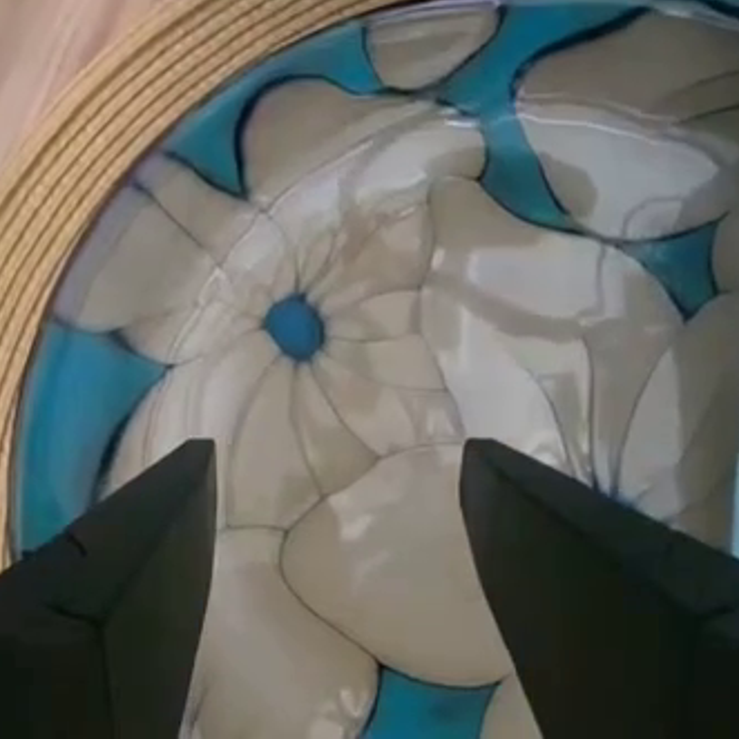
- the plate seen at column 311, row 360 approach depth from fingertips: 58mm
